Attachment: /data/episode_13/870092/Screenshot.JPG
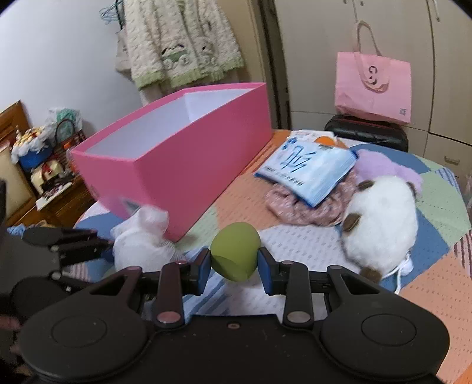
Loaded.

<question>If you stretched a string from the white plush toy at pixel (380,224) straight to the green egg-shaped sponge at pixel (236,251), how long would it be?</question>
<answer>About 114 mm apart.</answer>
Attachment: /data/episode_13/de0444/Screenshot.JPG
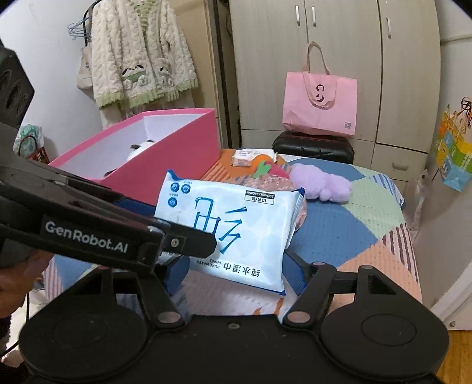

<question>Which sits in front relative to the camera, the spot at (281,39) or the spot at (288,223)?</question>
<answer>It looks like the spot at (288,223) is nearer.</answer>
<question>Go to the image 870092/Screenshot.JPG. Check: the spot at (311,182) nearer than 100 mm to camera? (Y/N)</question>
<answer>N</answer>
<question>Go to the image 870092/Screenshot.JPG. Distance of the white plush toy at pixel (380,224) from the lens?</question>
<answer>It's roughly 144 mm from the lens.</answer>
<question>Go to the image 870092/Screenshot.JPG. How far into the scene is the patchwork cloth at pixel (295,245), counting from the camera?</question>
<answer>Roughly 214 mm from the viewpoint.</answer>
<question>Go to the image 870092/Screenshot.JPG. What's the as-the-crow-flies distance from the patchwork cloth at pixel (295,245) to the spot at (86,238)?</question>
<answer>About 216 mm, straight-line.</answer>
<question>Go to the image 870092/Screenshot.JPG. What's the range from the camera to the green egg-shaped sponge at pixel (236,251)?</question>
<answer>The depth is 139 mm.</answer>
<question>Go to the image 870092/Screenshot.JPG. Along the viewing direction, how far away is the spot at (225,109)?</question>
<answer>Roughly 268 mm from the viewpoint.</answer>
